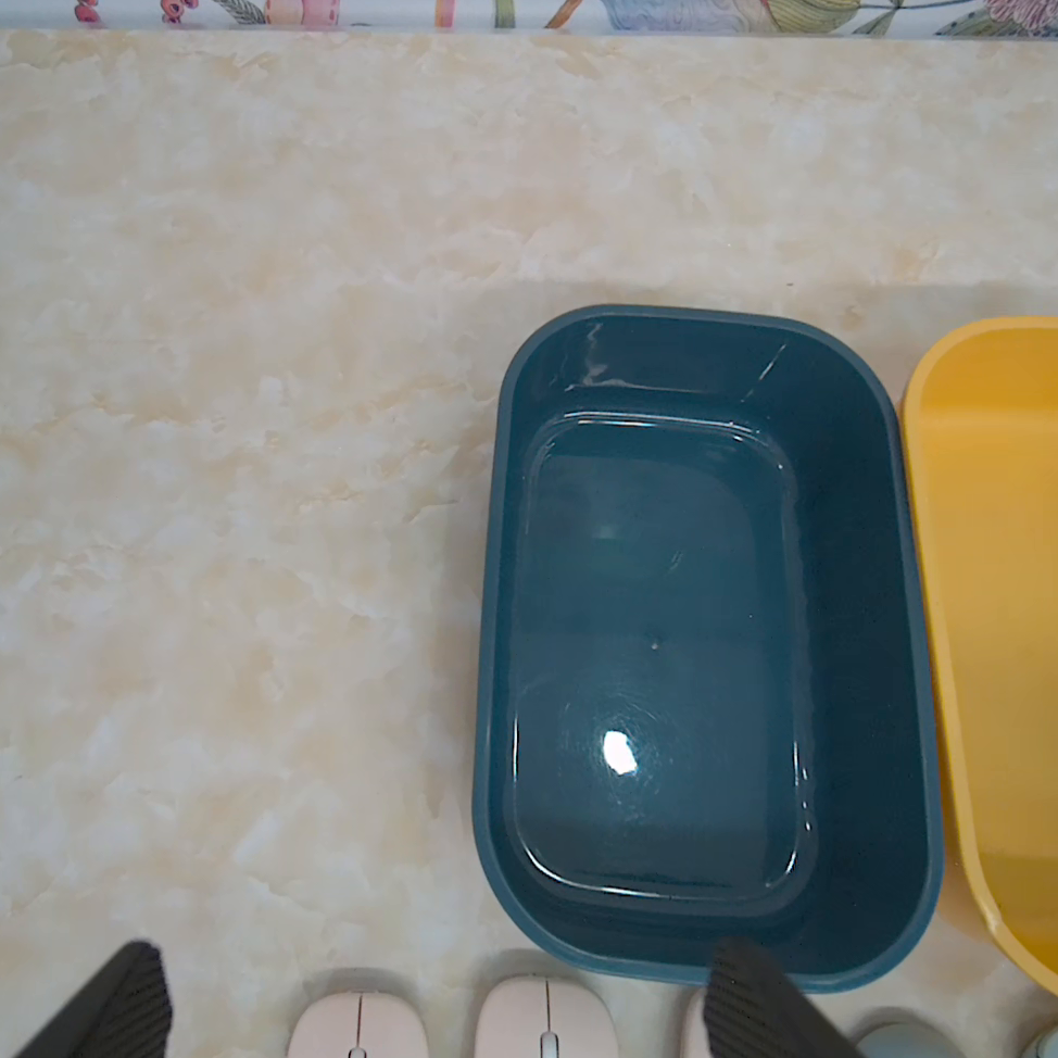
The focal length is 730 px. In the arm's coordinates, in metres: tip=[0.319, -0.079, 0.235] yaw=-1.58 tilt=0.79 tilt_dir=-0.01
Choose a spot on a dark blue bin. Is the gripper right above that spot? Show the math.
Dark blue bin: at (708, 727)
Going straight down, the gripper lands at: (440, 878)
Gap right in the image ≈ 0.119 m
Gap up in the image ≈ 0.059 m
Image right, in the arm's axes = (cos(yaw), sin(yaw)) = (cos(-1.58), sin(-1.58)) = (-0.009, -1.000)
Image up, in the arm's axes = (-sin(yaw), cos(yaw)) = (1.000, -0.009)
Move = gap right * image right + gap up * image up = 0.119 * (-0.009, -1.000) + 0.059 * (1.000, -0.009) = (0.058, -0.120) m
New position = tip + move = (0.319, -0.079) + (0.058, -0.120) = (0.377, -0.199) m
Distance to move = sqrt(0.058^2 + (-0.120)^2) = 0.133 m
Lined up (within 0.02 m)? 0.133 >= 0.02, so no
